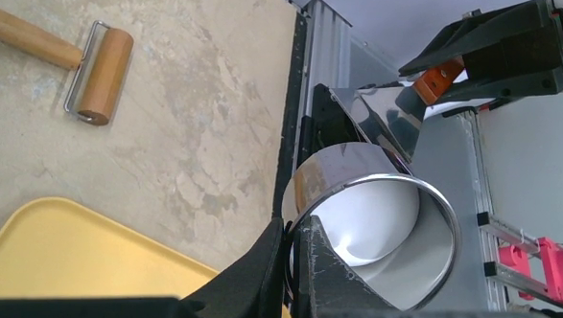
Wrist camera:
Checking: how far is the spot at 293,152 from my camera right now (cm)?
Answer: Somewhere near 59.4 centimetres.
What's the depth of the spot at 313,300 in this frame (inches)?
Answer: I'd estimate 3.1 inches.
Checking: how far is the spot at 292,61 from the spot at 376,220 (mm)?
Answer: They're about 548 millimetres apart.
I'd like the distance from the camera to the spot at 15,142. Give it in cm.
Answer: Around 38.0 centimetres.
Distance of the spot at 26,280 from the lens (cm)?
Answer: The spot at 26,280 sits about 35.0 centimetres away.
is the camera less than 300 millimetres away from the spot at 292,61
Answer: no
